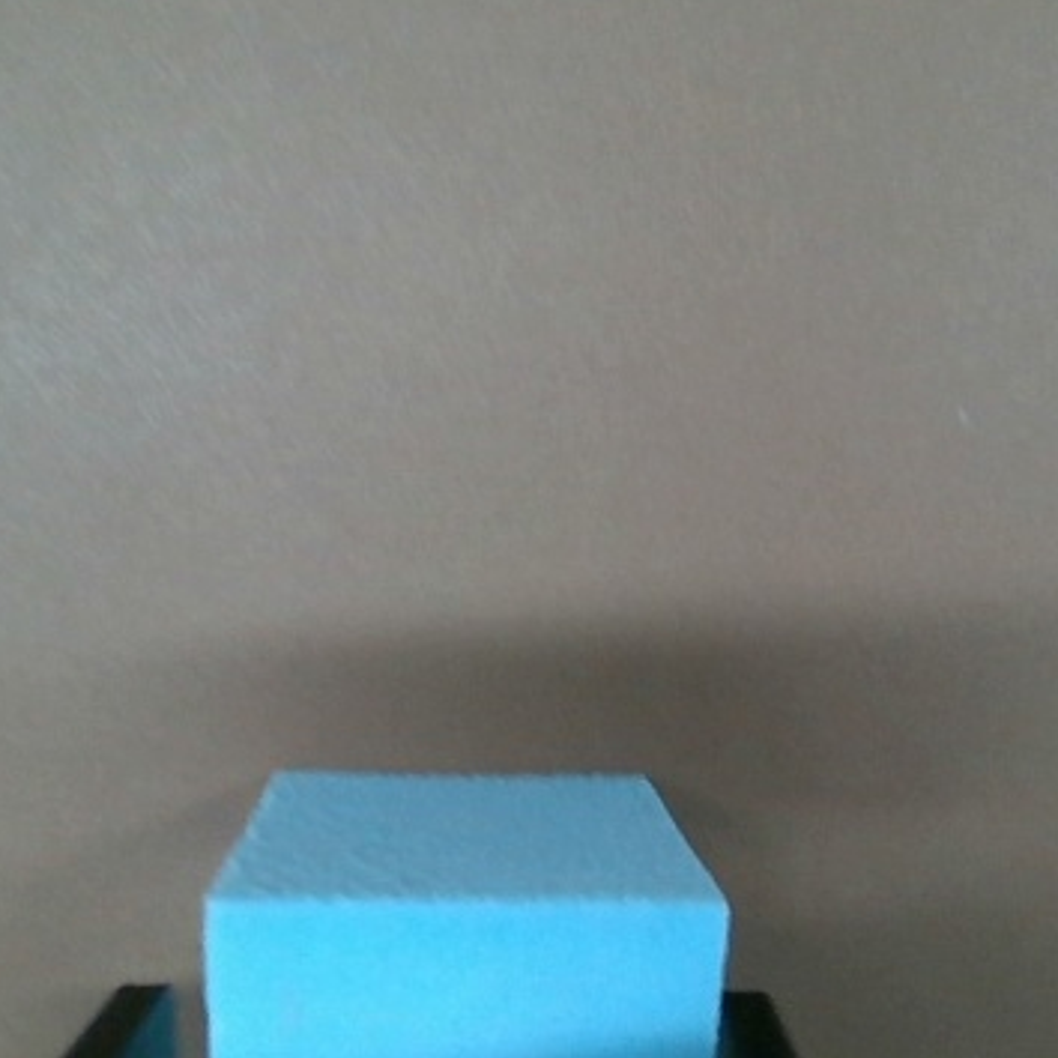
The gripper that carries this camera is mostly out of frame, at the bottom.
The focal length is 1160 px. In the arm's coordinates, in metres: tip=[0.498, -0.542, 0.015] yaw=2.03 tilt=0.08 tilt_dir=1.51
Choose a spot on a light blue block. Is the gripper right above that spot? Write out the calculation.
Light blue block: pixel (458, 1032)
Where the gripper would land: (444, 1033)
Offset right in the picture ~ 0.001 m
Offset up in the picture ~ 0.016 m
Picture right, in the arm's axes = (cos(yaw), sin(yaw)) = (cos(2.03), sin(2.03)) = (-0.443, 0.896)
Picture up, in the arm's axes = (-sin(yaw), cos(yaw)) = (-0.896, -0.443)
Move = offset right * picture right + offset up * picture up = 0.001 * (-0.443, 0.896) + 0.016 * (-0.896, -0.443) = (-0.015, -0.006) m
Target = tip + move = (0.498, -0.542) + (-0.015, -0.006) = (0.483, -0.548) m
Distance to move = sqrt((-0.015)**2 + (-0.006)**2) = 0.016 m
Lined up (within 0.02 m)? 0.016 < 0.02, so yes
